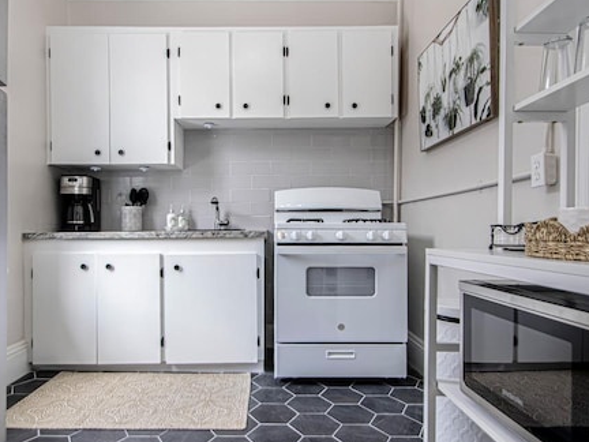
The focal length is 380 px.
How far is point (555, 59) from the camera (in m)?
0.933
